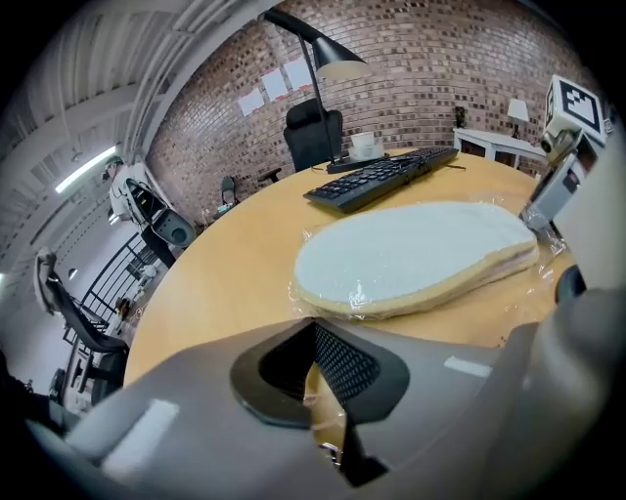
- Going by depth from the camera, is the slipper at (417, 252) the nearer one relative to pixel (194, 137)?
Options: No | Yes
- Yes
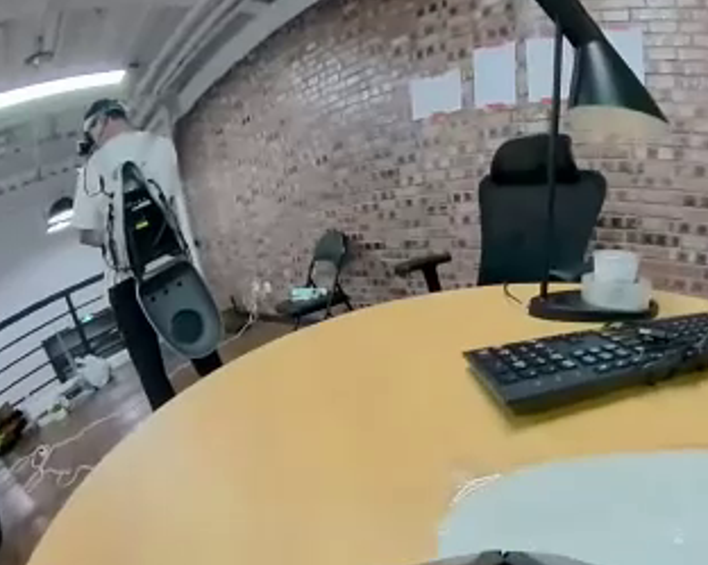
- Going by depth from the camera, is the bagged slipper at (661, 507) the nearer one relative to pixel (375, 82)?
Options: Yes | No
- Yes
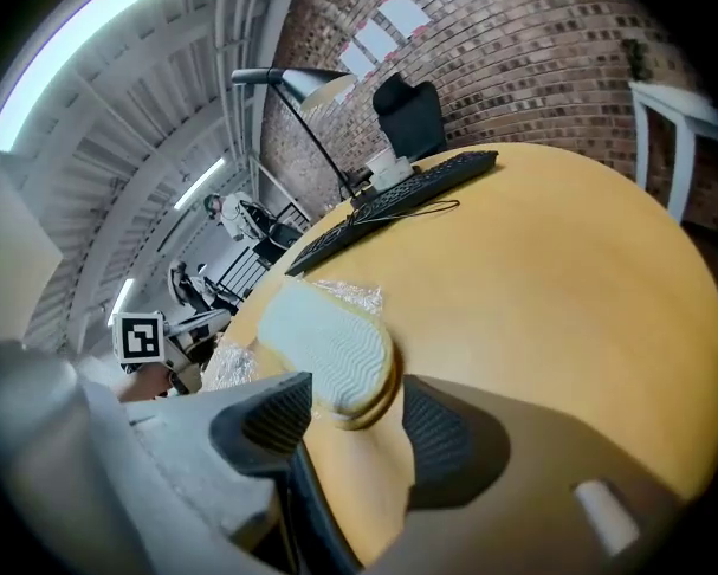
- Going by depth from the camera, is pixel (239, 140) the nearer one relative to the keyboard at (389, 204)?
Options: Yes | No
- No
